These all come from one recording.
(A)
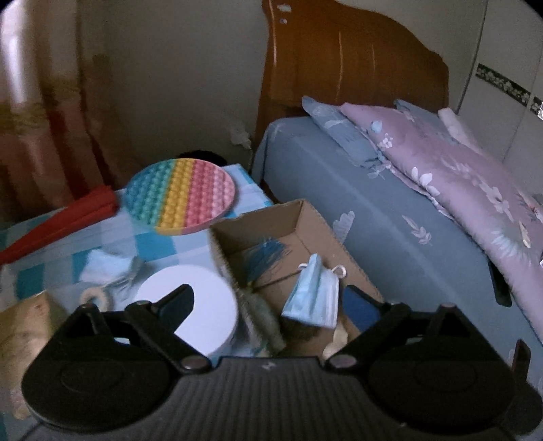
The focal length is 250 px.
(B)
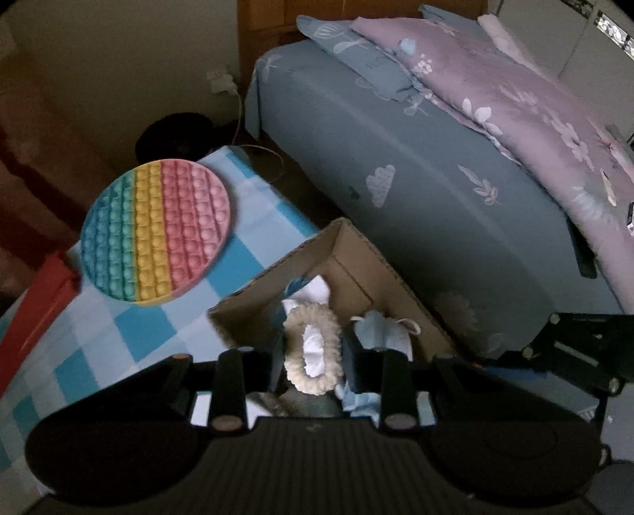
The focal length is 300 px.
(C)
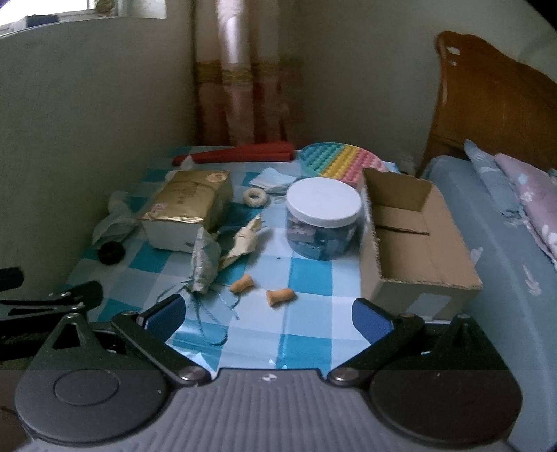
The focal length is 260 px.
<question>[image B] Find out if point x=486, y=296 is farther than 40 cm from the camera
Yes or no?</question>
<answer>yes</answer>
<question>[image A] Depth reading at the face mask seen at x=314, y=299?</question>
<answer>25.6 cm.</answer>
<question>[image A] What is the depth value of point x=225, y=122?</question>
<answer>I'd estimate 109.4 cm.</answer>
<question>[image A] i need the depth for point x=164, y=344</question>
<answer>Around 6.5 cm.</answer>
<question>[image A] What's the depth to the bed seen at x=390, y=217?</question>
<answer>63.7 cm, roughly.</answer>
